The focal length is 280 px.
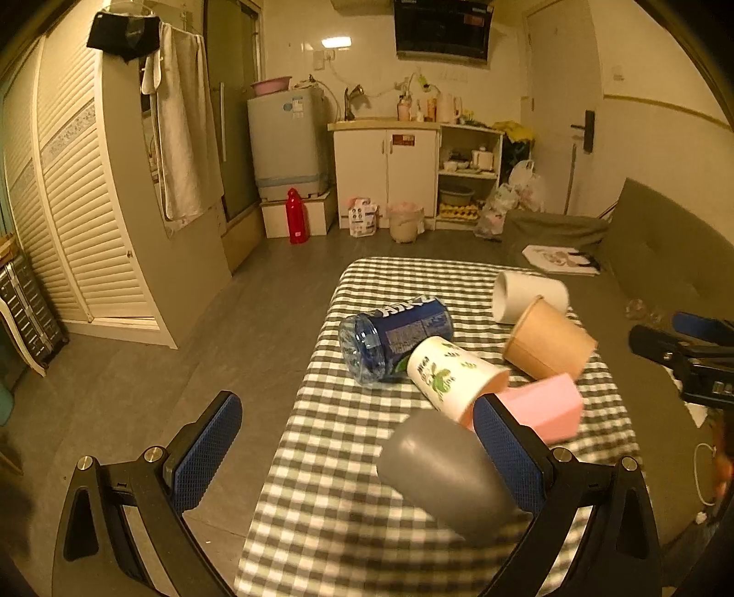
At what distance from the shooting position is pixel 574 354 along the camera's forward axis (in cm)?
21.2

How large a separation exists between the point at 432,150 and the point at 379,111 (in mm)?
599

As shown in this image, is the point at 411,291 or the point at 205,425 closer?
the point at 205,425

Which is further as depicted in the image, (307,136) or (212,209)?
(307,136)

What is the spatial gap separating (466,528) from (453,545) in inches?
1.70

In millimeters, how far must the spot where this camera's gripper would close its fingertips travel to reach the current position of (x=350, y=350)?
145

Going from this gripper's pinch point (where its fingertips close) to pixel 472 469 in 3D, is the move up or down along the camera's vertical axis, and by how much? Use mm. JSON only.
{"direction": "down", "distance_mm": 61}

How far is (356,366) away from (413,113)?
1988 mm

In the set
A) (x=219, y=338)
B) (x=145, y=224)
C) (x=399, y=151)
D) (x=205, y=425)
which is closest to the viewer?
(x=205, y=425)

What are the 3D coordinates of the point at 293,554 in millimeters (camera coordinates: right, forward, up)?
(-47, 151, -179)

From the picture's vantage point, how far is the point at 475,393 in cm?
19.6

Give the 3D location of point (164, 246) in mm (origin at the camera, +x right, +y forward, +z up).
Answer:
(-788, 944, 277)

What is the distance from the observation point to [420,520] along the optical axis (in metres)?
0.171

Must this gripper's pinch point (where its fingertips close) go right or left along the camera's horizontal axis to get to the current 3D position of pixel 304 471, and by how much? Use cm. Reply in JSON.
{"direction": "left", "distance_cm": 4.3}

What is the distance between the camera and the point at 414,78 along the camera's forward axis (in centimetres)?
156.0

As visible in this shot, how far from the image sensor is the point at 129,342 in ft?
3.595

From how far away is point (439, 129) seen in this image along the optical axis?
4.961ft

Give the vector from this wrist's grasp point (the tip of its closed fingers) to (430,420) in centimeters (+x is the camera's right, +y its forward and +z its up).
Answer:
(5.1, 4.8, -3.8)

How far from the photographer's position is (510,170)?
1.673m

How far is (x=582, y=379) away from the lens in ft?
0.838

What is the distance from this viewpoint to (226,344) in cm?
107.5

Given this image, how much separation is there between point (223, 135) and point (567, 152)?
207.2 cm

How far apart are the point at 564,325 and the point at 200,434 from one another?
305mm

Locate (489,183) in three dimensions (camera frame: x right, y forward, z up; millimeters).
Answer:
(1013, 1804, 995)

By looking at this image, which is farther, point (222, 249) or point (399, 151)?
point (399, 151)

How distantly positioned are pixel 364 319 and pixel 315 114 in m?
1.821

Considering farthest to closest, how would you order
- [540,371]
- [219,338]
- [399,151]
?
1. [399,151]
2. [219,338]
3. [540,371]
